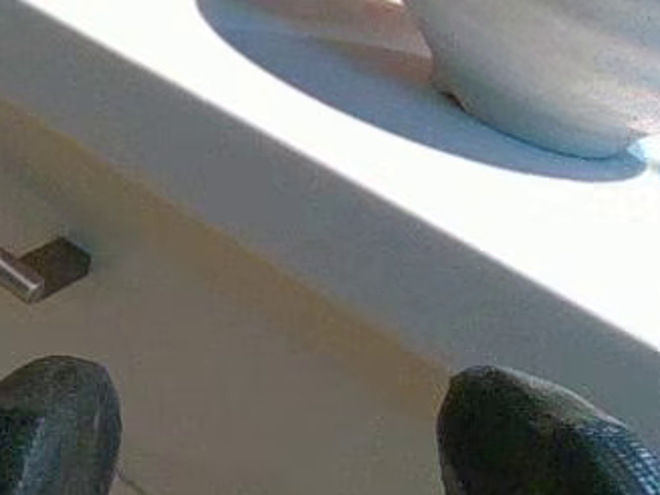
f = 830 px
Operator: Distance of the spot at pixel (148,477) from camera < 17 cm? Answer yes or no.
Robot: No
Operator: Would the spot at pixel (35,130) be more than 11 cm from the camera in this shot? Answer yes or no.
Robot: Yes
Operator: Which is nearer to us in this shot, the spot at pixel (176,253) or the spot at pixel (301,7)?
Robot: spot at pixel (176,253)
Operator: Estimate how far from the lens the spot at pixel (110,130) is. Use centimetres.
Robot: 24.8
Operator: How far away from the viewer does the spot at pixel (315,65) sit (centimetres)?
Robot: 28.4
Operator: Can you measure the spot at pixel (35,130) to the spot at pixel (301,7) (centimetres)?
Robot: 12.8
